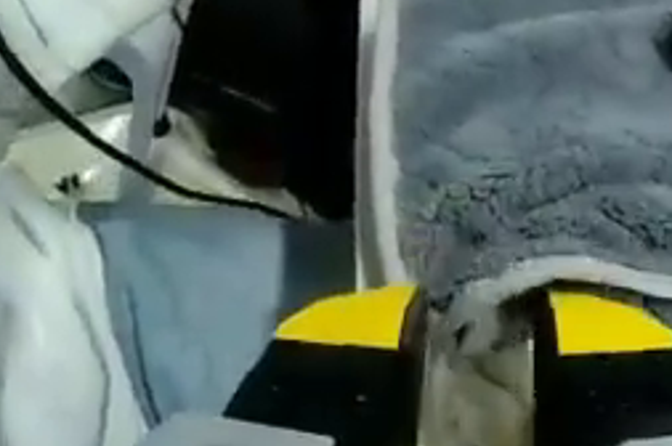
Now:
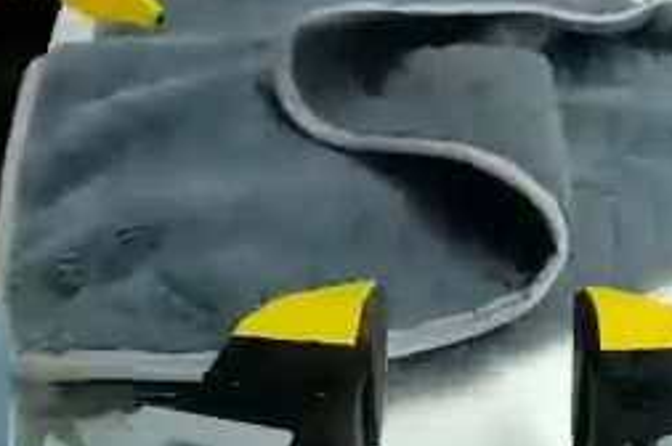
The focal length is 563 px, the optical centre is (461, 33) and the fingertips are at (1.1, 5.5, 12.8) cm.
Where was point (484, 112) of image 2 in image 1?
out of view
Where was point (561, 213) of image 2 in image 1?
out of view
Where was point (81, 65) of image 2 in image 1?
out of view
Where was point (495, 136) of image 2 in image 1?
out of view
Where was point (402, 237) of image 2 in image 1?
out of view
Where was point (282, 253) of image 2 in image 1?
out of view
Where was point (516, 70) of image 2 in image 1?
out of view
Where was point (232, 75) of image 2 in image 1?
[617, 19]
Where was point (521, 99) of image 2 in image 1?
out of view
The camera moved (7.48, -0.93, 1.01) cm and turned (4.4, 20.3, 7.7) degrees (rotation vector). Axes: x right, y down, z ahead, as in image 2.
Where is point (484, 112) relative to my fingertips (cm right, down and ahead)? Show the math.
Match in image 1: out of view, so can't triangulate
Depth ~ 18.1 cm
Right of the camera = (x - centre x) * depth / focal length = (484 - 461) * 18.1 / 563 = 0.7 cm
Down from the camera = (y - centre y) * depth / focal length = (112 - 33) * 18.1 / 563 = 2.5 cm
Offset = (right, down, depth) - fingertips = (0.7, 2.5, 18.1) - (1.1, 5.5, 12.8) = (-0.4, -3.0, 5.3) cm
If I closed now, would that point be between the fingertips? no
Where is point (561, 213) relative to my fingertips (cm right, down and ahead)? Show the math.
Match in image 1: out of view, so can't triangulate
Depth ~ 14.6 cm
Right of the camera ~ 2.7 cm
Down from the camera ~ 4.9 cm
Offset = (right, down, depth) - fingertips = (2.7, 4.9, 14.6) - (1.1, 5.5, 12.8) = (1.6, -0.6, 1.8) cm
If I closed now, would that point be between the fingertips? no
